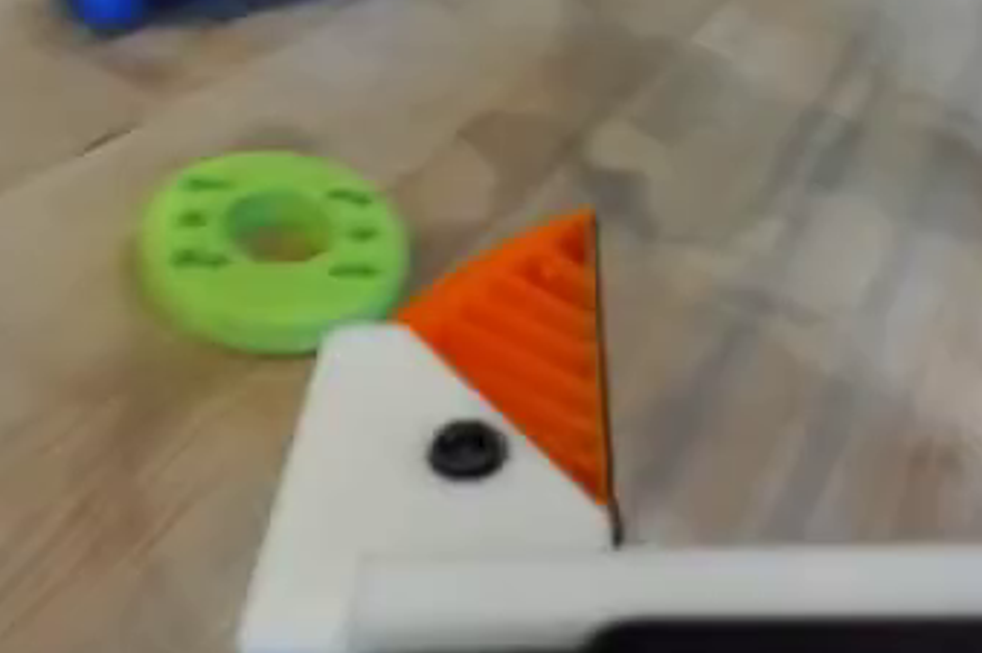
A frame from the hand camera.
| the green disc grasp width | 87 millimeters |
